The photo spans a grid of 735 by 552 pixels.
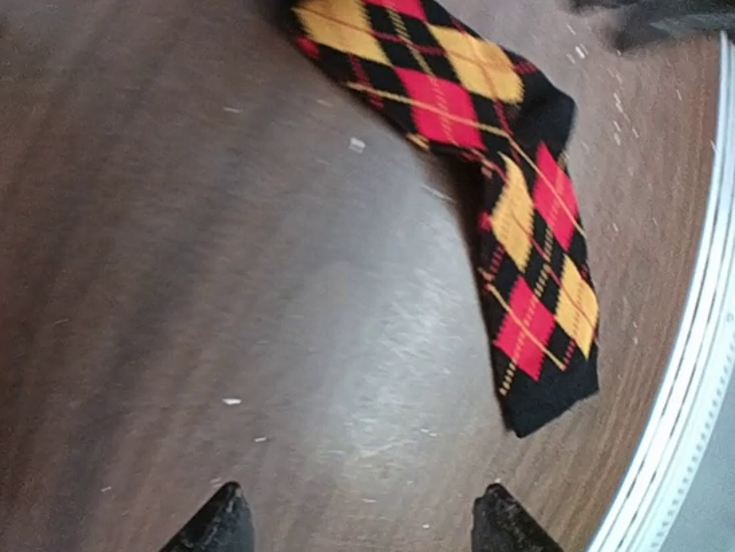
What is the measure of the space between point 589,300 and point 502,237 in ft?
0.256

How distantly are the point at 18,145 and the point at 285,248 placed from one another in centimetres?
12.3

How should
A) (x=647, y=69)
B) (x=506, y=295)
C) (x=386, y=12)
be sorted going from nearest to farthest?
(x=386, y=12), (x=506, y=295), (x=647, y=69)

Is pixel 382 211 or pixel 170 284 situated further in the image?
pixel 382 211

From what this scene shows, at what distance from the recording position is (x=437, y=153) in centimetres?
20.6

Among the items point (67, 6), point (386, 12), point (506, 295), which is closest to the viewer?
point (67, 6)

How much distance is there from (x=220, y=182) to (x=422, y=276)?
3.88 inches

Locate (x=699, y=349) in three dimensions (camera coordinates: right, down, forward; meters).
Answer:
(0.282, 0.062, 0.309)

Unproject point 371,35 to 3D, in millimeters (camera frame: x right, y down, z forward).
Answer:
(2, -109, 186)

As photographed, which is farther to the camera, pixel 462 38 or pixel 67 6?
pixel 462 38

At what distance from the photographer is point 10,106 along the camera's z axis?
0.446 ft

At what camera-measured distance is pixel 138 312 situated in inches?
6.38

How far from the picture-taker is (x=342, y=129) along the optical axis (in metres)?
0.189

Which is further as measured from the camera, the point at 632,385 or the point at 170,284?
the point at 632,385

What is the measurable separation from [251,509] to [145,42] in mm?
209

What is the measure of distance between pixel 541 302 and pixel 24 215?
246 millimetres

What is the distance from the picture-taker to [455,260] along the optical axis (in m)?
0.213

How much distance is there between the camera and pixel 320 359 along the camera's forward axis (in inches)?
7.52

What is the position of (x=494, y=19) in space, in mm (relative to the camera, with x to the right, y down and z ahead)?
(72, -143, 218)

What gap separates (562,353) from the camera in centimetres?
23.3

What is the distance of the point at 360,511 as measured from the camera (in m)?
0.201

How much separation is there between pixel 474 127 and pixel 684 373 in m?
0.275

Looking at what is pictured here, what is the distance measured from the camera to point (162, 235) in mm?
164
